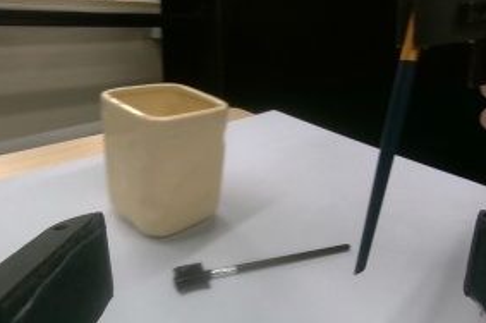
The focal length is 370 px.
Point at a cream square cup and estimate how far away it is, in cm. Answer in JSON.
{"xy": [164, 119], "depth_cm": 26.3}
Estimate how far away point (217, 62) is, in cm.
145.8
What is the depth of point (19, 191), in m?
0.357
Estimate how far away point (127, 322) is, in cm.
24.4
